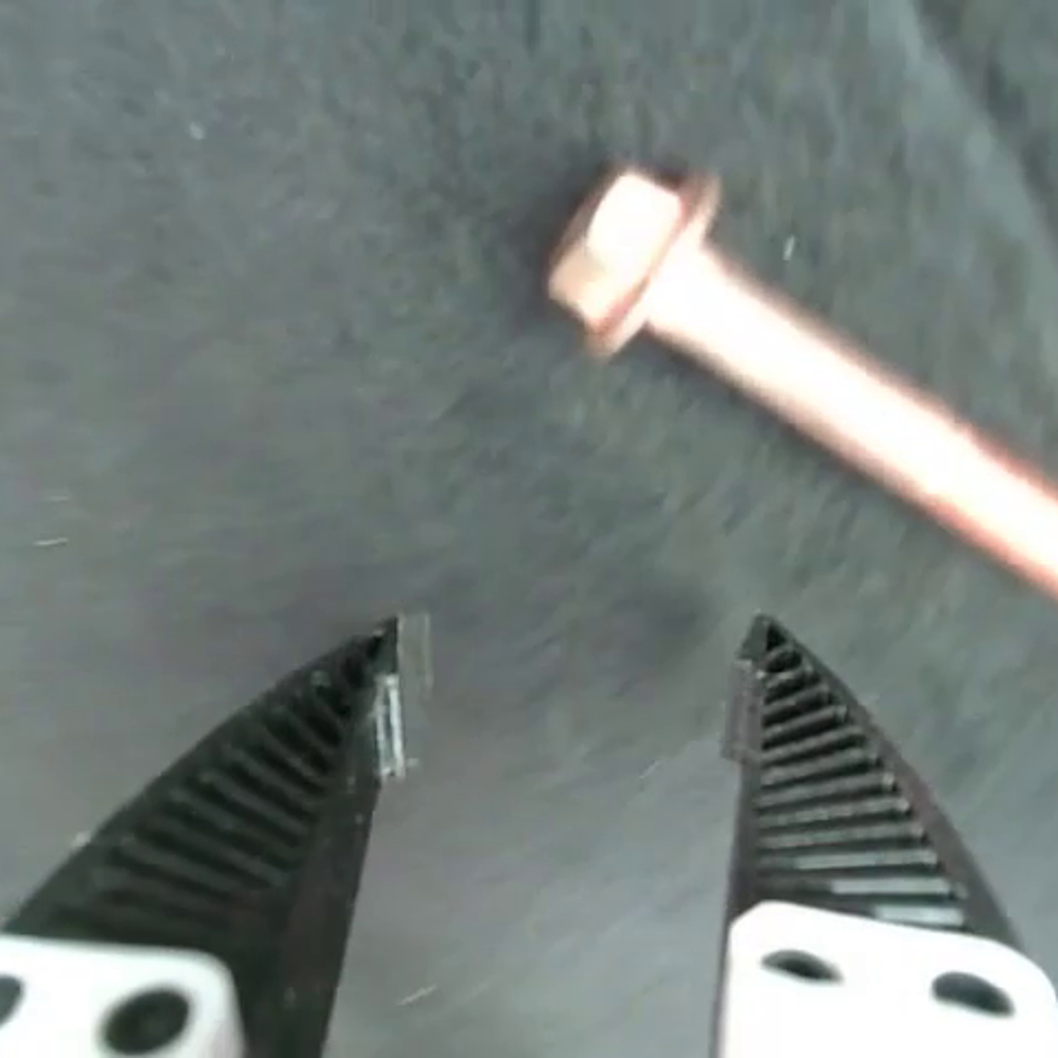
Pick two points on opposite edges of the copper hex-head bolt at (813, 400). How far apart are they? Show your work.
True size ~ 6.8 cm
Opposite edges: (584, 207), (1022, 577)
Apparent size = sqrt((1022 - 584)**2 + (577 - 207)**2) = 573 px
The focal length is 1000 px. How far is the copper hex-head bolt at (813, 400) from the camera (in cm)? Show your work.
Distance from the camera = focal length * true size / apparent size = 1000 * 6.8 / 573 = 11.9 cm
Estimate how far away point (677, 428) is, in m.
0.123
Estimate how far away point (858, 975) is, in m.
0.076
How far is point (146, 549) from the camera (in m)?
0.159
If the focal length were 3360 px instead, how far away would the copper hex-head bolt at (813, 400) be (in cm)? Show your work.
Distance from the camera = focal length * true size / apparent size = 3360 * 6.8 / 573 = 39.9 cm
